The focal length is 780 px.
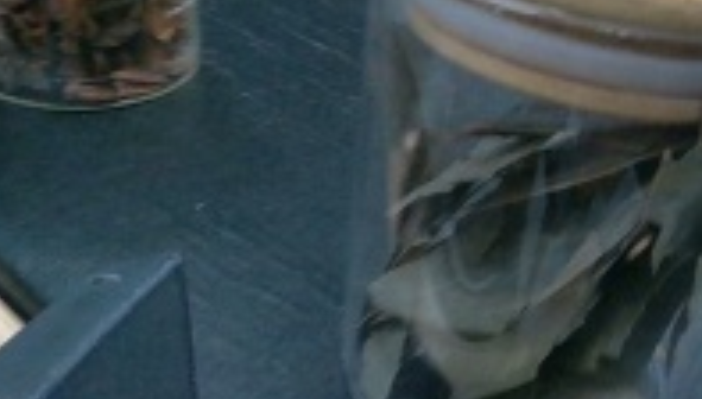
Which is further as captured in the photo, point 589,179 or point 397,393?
point 397,393

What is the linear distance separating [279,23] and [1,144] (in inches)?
4.31

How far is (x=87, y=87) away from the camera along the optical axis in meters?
0.215

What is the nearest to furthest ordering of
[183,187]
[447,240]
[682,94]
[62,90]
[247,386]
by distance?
[682,94] < [447,240] < [247,386] < [183,187] < [62,90]

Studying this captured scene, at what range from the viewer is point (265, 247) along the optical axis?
0.568 ft

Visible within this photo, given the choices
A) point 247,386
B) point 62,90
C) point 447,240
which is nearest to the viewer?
point 447,240

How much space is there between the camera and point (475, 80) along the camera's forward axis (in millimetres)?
93

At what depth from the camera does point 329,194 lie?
191 mm

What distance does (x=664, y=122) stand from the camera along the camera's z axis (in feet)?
0.282

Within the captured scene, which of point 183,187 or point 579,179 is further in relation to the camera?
point 183,187

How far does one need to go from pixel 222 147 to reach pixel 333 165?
2.9 cm

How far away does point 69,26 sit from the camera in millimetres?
208

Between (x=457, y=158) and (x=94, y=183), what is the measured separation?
11.5 cm

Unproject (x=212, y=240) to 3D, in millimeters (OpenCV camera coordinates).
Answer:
(-30, 9, 174)

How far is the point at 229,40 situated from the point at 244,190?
87 millimetres

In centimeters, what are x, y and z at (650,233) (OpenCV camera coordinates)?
(3.8, 0.4, 9.5)

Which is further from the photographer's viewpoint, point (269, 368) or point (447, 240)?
point (269, 368)

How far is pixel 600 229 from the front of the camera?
0.096m

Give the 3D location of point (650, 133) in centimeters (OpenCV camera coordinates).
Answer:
(3.5, -0.8, 8.7)

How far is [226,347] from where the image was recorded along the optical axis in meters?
0.148

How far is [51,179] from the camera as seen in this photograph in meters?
0.189

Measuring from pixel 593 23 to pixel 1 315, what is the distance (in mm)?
443

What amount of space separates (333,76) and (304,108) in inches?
0.93
